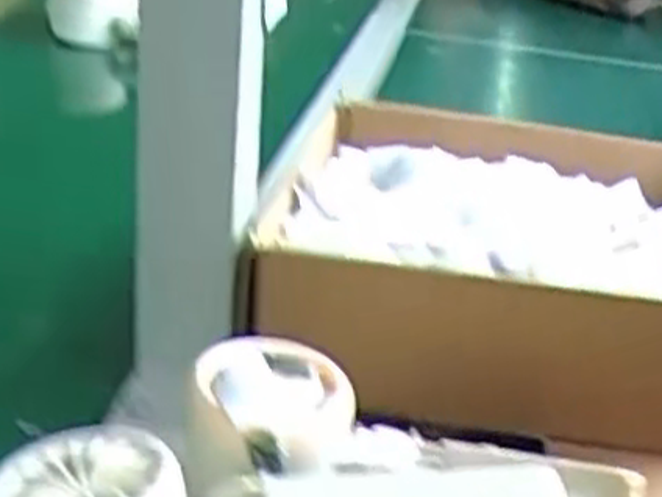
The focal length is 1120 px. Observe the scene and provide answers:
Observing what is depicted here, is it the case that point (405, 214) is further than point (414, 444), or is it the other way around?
point (405, 214)

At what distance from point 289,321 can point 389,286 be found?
4.3 centimetres

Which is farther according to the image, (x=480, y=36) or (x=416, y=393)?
(x=480, y=36)

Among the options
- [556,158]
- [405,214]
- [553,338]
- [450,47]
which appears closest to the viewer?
[553,338]

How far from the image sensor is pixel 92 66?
0.954m

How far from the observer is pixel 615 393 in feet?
1.443

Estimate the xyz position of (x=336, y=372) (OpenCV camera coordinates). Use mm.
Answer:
(2, 43, 390)

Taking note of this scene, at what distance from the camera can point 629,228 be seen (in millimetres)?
537

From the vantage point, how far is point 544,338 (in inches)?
17.06

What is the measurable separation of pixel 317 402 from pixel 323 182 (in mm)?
176

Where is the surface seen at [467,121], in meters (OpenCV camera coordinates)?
(0.076, -0.071, 0.618)

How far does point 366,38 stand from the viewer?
1079mm

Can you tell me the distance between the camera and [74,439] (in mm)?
342

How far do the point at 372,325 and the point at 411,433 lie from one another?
0.164 feet

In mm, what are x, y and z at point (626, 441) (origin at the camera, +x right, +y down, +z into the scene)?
(121, 79, 450)

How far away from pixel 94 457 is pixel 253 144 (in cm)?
38.3

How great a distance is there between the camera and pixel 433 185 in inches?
21.00

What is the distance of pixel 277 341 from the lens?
40.4 cm

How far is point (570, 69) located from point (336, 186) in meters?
0.646

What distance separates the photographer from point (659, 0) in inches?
50.59

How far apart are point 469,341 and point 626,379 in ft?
0.211

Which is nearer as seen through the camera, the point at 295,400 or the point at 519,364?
the point at 295,400

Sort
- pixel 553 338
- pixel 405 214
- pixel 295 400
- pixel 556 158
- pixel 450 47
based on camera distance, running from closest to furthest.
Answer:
pixel 295 400, pixel 553 338, pixel 405 214, pixel 556 158, pixel 450 47
